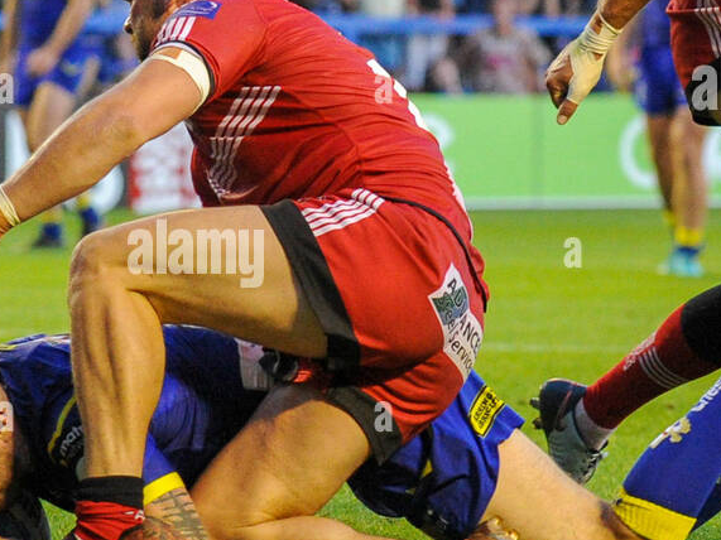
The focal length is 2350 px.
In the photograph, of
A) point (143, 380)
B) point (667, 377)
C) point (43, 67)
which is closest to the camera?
point (143, 380)

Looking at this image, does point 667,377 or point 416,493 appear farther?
point 667,377

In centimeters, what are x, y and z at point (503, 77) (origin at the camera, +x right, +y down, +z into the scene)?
(147, -198, 2439)

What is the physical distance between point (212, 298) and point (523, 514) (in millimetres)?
974

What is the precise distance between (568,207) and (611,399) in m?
16.4

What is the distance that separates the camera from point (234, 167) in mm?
5608

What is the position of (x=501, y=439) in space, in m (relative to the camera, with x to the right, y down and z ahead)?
(0.34, 0.41, 5.66)

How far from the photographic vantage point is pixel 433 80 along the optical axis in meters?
23.9

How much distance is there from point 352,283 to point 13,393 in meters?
0.87

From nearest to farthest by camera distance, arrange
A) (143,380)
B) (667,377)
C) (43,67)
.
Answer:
1. (143,380)
2. (667,377)
3. (43,67)

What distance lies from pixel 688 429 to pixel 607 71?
736 inches

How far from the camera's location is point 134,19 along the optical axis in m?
5.69

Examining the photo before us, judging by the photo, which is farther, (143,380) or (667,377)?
(667,377)

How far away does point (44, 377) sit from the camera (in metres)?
5.47

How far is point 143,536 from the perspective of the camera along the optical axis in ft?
17.3

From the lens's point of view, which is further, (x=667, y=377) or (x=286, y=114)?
(x=667, y=377)

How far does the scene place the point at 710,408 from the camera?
5546 mm

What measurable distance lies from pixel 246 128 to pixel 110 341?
69 cm

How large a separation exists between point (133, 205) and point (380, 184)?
1626 cm

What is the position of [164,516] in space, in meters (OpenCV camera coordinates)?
(-0.45, 0.56, 5.32)

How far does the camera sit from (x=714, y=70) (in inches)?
270

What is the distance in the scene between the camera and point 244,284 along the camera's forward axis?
5.19 meters

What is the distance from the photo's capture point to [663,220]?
2195 centimetres
